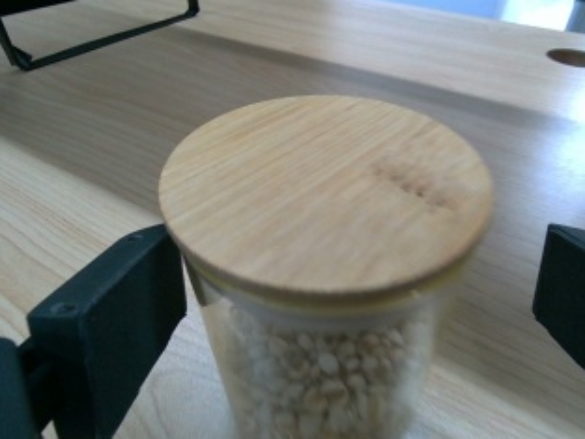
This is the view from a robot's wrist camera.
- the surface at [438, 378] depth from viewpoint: 13.4 cm
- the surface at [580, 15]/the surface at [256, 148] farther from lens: the surface at [580, 15]
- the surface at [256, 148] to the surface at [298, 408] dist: 5.7 cm
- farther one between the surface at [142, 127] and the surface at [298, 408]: the surface at [142, 127]
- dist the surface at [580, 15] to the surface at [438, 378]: 182.9 cm
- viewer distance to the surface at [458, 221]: 7.0 cm
